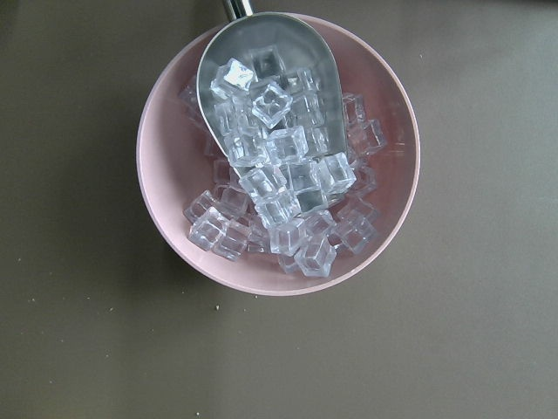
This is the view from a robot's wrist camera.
How far into the scene is the surface at <345, 399>, counting from the camera, in cm?
37.3

How far is the metal scoop from me, looking through this camera, in cm?
27.8

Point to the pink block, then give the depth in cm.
Not found

